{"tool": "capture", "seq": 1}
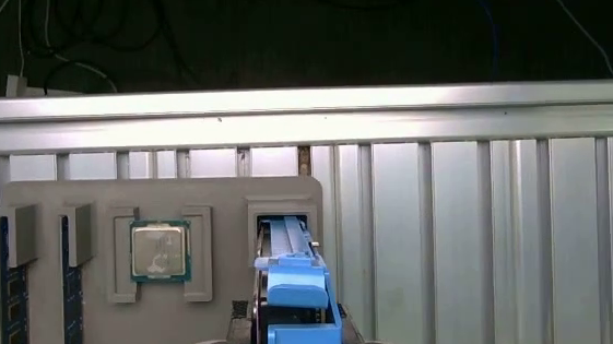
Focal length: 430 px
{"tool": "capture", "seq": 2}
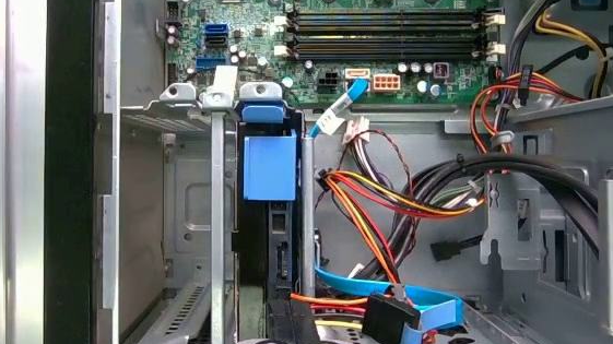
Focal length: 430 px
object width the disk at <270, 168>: 0.022 m.
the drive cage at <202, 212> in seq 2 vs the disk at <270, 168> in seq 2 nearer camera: The disk.
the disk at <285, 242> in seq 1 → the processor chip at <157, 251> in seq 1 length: 0.109 m.
